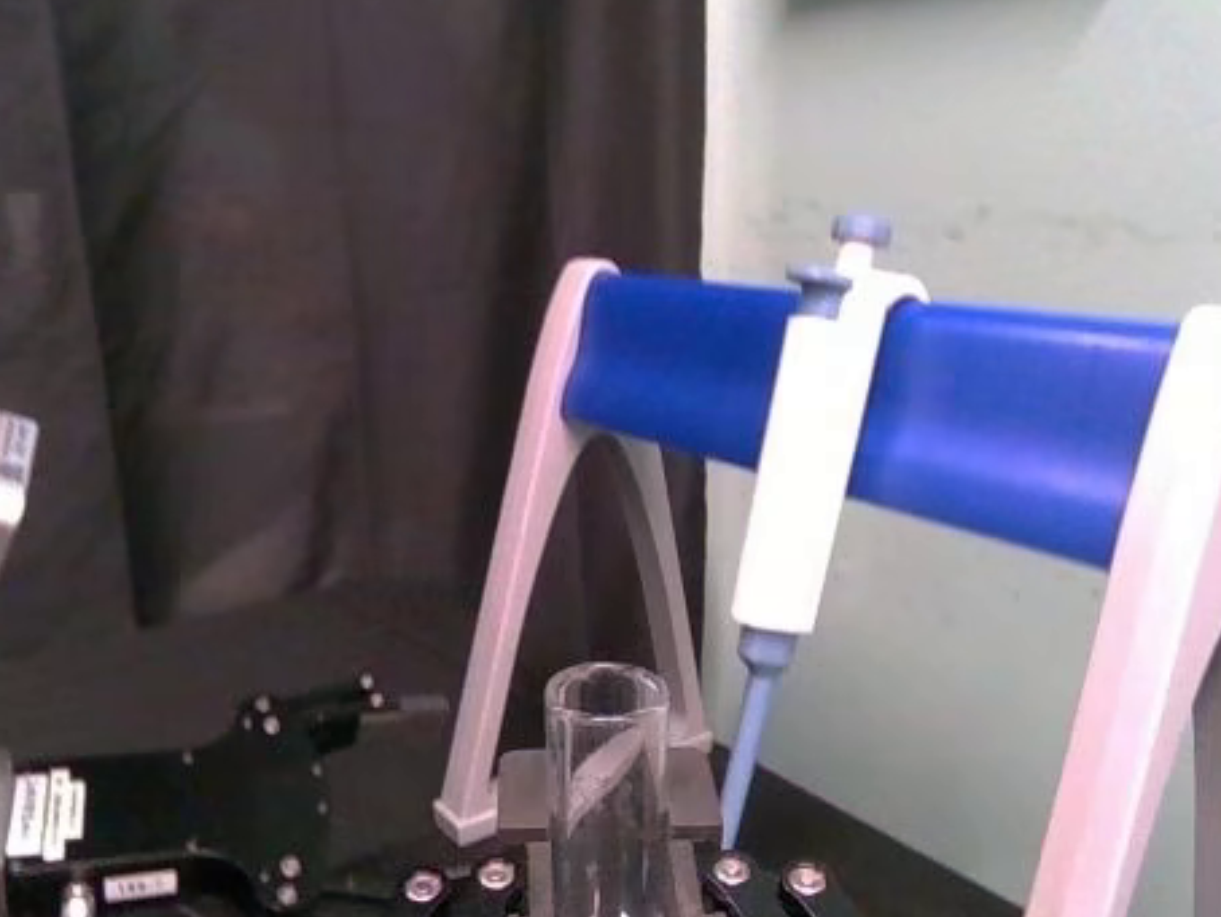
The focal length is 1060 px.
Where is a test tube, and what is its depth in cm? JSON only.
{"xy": [603, 843], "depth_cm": 14.2}
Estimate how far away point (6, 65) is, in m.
0.629
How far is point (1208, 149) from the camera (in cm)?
61.1
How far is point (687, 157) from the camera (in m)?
0.871
